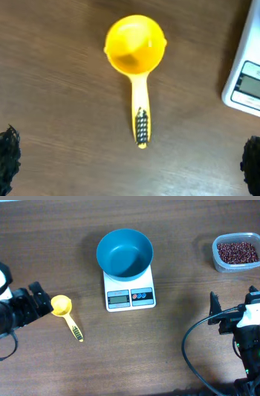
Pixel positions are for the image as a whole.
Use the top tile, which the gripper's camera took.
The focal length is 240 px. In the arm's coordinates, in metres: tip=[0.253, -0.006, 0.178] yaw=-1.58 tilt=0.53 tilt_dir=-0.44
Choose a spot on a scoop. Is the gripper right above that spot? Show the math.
Scoop: at (141, 123)
Spot straight below the gripper: (95, 95)
Offset right in the picture ≈ 0.053 m
Offset up in the picture ≈ -0.033 m
Picture right, in the arm's axes = (cos(yaw), sin(yaw)) = (cos(-1.58), sin(-1.58)) = (-0.009, -1.000)
Picture up, in the arm's axes = (-sin(yaw), cos(yaw)) = (1.000, -0.009)
Move = offset right × picture right + offset up × picture up = 0.053 × (-0.009, -1.000) + (-0.033) × (1.000, -0.009) = (-0.033, -0.053) m
New position = tip + move = (0.253, -0.006) + (-0.033, -0.053) = (0.220, -0.059) m
Distance to move = √((-0.033)² + (-0.053)²) = 0.062 m
Lined up (within 0.02 m)? 0.062 ≥ 0.02, so no
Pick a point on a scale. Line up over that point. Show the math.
Scale: at (258, 88)
Spot straight below the gripper: (95, 95)
Offset right in the picture ≈ 0.208 m
Offset up in the picture ≈ 0.008 m
Picture right, in the arm's axes = (cos(yaw), sin(yaw)) = (cos(-1.58), sin(-1.58)) = (-0.009, -1.000)
Picture up, in the arm's axes = (-sin(yaw), cos(yaw)) = (1.000, -0.009)
Move = offset right × picture right + offset up × picture up = 0.208 × (-0.009, -1.000) + 0.008 × (1.000, -0.009) = (0.006, -0.208) m
New position = tip + move = (0.253, -0.006) + (0.006, -0.208) = (0.259, -0.214) m
Distance to move = √(0.006² + (-0.208)²) = 0.208 m
Lined up before the move (within 0.02 m)? 0.208 ≥ 0.02, so no
